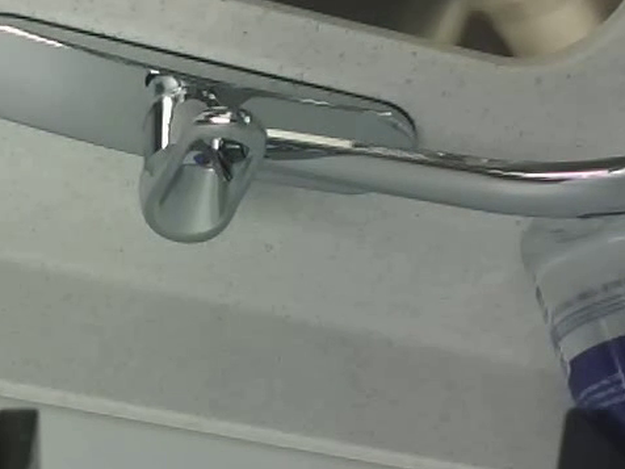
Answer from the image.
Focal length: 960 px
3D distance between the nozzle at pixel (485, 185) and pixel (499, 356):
29.5 centimeters
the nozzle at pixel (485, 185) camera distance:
42.1 centimeters
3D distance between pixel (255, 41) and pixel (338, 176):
9.3 centimeters
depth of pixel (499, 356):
69.1 centimeters
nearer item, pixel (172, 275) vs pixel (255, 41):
pixel (255, 41)
